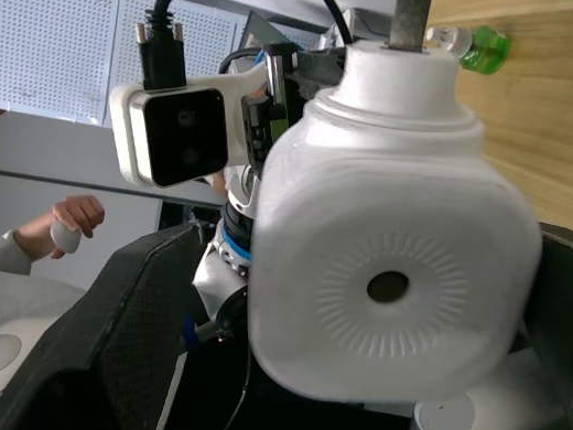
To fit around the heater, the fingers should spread 6 centimetres.
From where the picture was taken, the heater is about 8 centimetres away.
